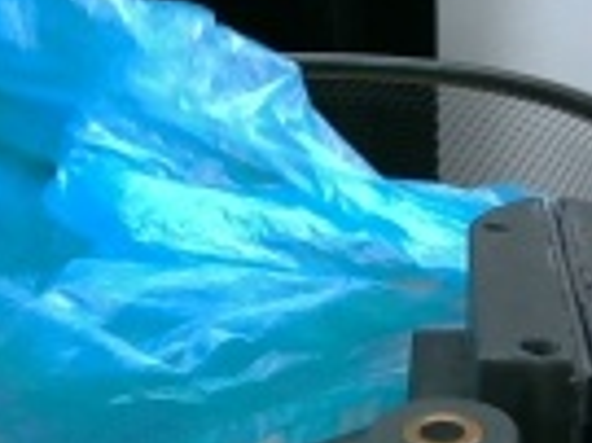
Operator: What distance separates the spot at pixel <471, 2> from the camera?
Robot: Roughly 1845 mm.
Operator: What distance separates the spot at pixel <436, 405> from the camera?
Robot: Roughly 77 mm.
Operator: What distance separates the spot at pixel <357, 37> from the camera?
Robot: Roughly 1710 mm.
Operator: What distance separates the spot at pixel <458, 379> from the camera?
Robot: Roughly 88 mm.
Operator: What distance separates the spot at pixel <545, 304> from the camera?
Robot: Roughly 91 mm.
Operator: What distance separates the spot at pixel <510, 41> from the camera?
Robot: Roughly 1805 mm.
